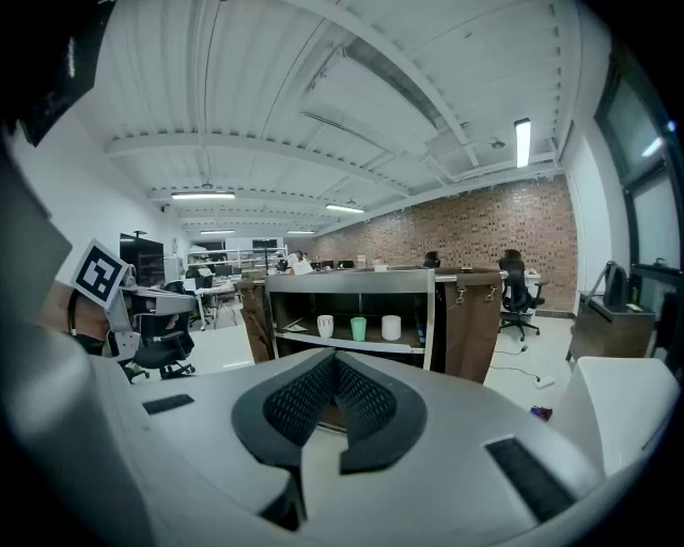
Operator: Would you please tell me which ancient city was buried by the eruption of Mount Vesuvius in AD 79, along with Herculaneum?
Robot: Pompeii was buried by the eruption along with Herculaneum.
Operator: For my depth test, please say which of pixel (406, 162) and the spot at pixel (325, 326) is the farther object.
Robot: pixel (406, 162)
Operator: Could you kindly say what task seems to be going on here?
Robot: Possibly picking up items from a shelf with a gripper
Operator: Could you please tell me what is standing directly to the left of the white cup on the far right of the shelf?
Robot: A light green cup is standing directly to its left.
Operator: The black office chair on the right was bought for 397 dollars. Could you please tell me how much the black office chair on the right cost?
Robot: 397 dollars
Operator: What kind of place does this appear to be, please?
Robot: An indoor office or workshop space
